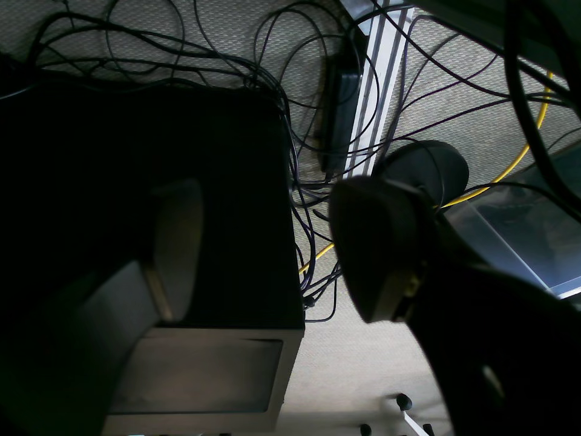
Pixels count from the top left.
Q1. The surface at 482,236 to the surface at 397,396, how far (cm)? Tell me briefly.
A1. About 87.6cm.

Q2. The surface at 428,132 to the surface at 494,68, how far (cm)? Tell me briefly.
A2. About 15.3cm.

Q3. The surface at 2,49 to the surface at 490,122, how far (cm)? Tell me briefly.
A3. About 89.2cm.

Q4. Of the surface at 482,236 and the surface at 531,46, which one is farther from the camera? Tell me briefly.
A4. The surface at 482,236 sits farther back.

